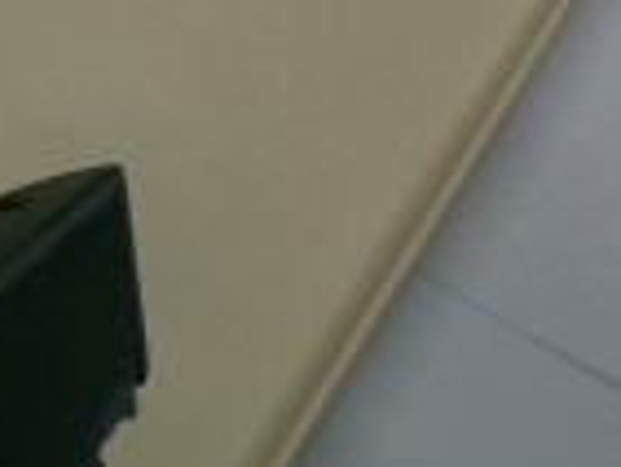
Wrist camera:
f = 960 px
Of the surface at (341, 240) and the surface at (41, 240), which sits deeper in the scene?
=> the surface at (341, 240)
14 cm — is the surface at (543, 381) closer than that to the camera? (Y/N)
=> N
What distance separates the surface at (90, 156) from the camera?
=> around 21.9 cm
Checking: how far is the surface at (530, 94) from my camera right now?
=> around 22.0 cm
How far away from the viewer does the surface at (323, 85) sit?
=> around 22.3 cm
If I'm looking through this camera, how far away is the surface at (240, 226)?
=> around 21.2 cm
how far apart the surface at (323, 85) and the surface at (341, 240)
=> around 3.8 cm
